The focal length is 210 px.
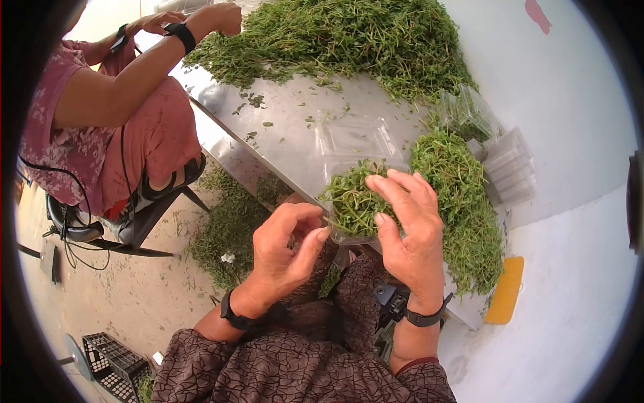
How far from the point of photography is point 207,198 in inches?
36.46

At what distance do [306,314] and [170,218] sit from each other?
925mm

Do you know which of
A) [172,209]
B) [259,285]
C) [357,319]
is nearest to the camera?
[259,285]

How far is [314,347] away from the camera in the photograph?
25.3 cm

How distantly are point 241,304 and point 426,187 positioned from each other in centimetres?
26.1

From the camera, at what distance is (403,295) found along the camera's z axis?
9.86 inches

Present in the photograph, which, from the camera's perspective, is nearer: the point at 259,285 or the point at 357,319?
the point at 259,285

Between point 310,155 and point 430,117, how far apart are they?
0.32 metres

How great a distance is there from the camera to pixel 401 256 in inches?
7.76

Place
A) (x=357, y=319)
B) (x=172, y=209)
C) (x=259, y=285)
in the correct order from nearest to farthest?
(x=259, y=285)
(x=357, y=319)
(x=172, y=209)

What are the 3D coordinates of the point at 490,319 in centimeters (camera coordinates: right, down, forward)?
(75.5, 55.2, 62.5)

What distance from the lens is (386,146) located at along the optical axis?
0.33 m

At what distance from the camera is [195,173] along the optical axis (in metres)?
0.55

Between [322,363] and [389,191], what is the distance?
0.25m

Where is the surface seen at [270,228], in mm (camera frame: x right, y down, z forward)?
(-59, 27, 198)

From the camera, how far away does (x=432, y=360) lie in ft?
0.71

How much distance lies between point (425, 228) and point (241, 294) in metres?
0.22

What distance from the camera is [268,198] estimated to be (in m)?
0.85

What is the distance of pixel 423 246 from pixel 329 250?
303mm

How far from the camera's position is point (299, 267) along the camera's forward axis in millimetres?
208

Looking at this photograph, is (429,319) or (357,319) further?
(357,319)

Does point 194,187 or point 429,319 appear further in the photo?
point 194,187

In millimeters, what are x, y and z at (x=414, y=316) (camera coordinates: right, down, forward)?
(111, 151, 224)
